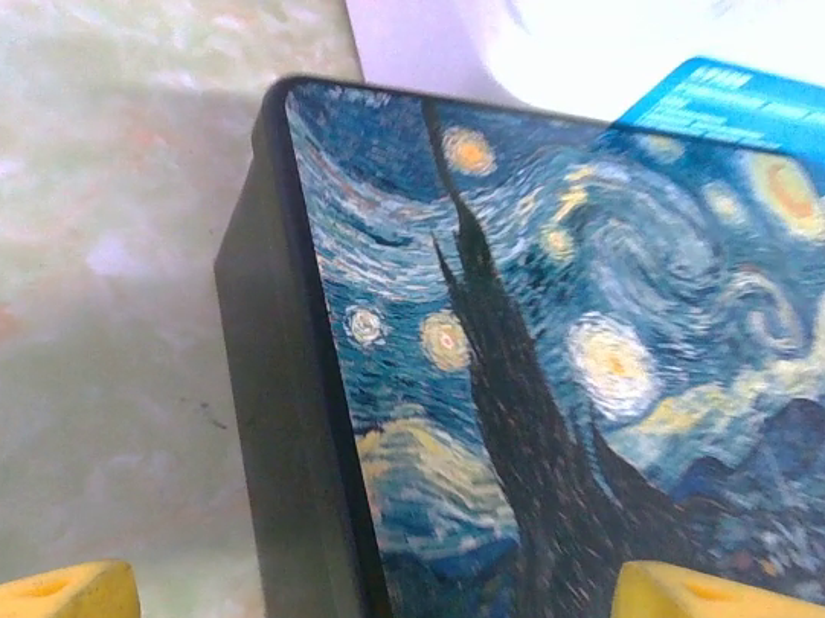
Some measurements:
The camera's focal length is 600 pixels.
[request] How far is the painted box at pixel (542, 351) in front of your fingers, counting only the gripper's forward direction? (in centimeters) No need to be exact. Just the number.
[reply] 7
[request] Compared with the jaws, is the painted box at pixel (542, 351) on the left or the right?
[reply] right
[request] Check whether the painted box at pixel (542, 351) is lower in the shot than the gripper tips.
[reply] no
